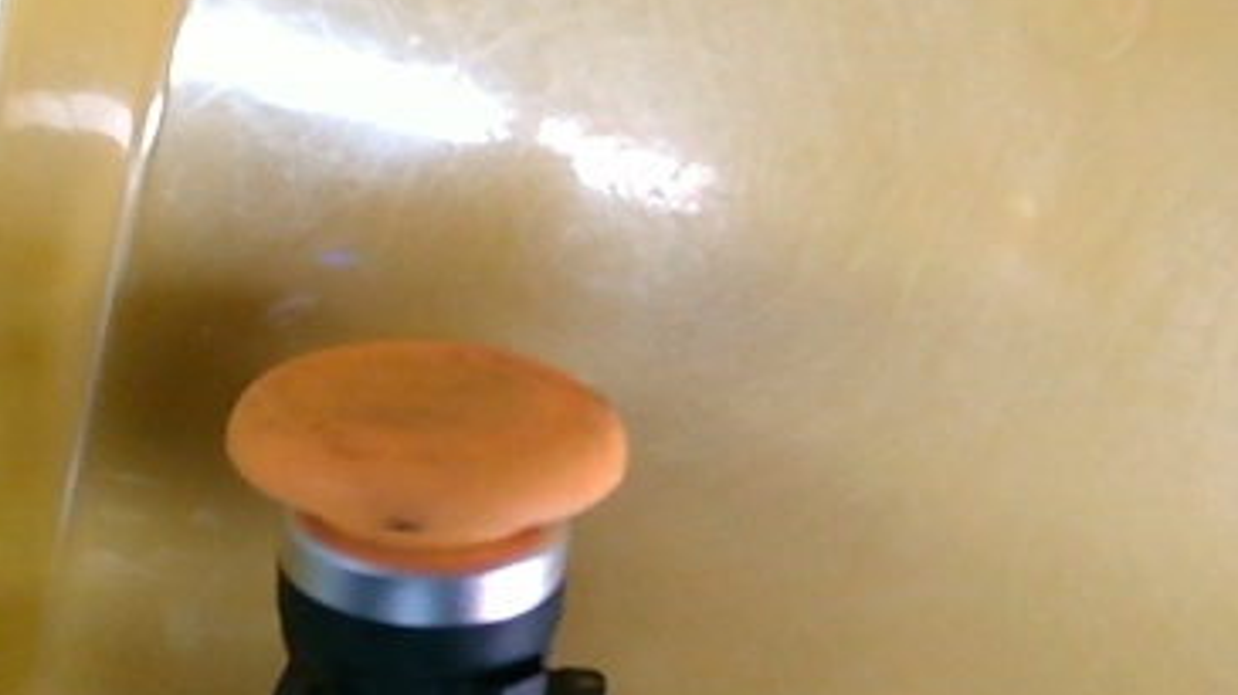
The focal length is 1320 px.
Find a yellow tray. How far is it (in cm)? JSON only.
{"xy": [954, 32], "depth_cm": 16.2}
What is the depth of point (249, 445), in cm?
12.5
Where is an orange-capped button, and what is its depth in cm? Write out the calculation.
Position in the image: (422, 449)
Opposite edges: (228, 452), (625, 452)
Span in pixels = 625 - 228 = 397 px
Real span ≈ 3.8 cm
Distance from the camera = focal length × real span / span in pixels = 1320 × 3.8 / 397 = 12.6 cm
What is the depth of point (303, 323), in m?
0.160
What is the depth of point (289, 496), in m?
0.124
